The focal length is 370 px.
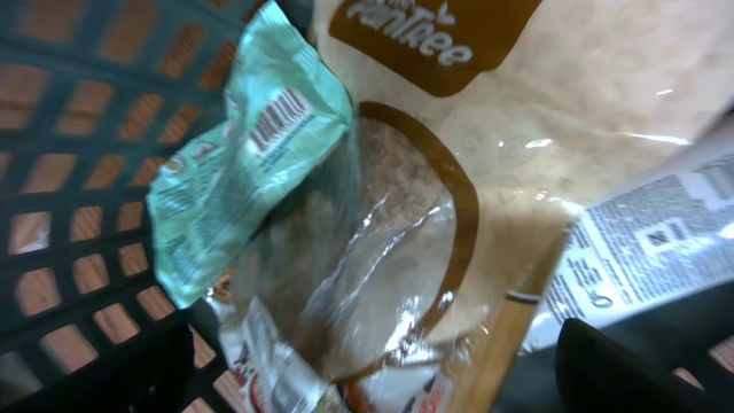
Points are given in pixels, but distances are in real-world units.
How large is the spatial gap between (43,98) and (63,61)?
16 millimetres

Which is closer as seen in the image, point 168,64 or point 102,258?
point 168,64

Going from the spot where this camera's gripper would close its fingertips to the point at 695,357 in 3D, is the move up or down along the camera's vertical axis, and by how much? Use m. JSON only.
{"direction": "down", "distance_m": 0.024}

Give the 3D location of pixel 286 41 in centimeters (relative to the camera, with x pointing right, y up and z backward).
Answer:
(-3.5, 7.0, -15.6)

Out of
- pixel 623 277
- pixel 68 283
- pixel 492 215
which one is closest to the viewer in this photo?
pixel 492 215

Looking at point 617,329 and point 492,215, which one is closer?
point 492,215

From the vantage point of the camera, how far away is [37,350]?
0.16m

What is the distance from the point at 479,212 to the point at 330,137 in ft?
0.20

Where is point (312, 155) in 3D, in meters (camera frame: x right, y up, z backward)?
(-0.021, 0.020, -0.141)

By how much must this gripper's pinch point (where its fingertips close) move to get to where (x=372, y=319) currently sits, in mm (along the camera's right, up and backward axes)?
(2, -3, -28)

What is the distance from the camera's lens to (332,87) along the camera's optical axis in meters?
0.14

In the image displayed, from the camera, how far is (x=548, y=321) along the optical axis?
0.494ft

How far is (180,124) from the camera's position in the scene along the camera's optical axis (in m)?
0.18

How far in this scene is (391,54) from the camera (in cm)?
12.0

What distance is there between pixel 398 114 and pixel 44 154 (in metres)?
0.14

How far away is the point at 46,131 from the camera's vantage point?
0.14 metres

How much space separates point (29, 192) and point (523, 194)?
0.19 m

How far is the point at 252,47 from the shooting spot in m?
0.16

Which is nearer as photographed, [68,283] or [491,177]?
[491,177]

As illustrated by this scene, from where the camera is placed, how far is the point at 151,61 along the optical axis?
14.7 cm

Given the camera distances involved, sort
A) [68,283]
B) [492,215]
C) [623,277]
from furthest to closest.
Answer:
[68,283]
[623,277]
[492,215]

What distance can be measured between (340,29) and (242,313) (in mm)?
126

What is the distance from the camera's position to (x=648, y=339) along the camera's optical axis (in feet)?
0.47

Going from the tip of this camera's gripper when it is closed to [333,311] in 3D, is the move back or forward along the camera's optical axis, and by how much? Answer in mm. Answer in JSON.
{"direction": "forward", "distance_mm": 37}

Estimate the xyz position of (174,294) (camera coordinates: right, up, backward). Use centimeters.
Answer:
(-9.2, -4.1, -17.7)

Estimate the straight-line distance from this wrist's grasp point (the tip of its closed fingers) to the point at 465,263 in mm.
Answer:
39
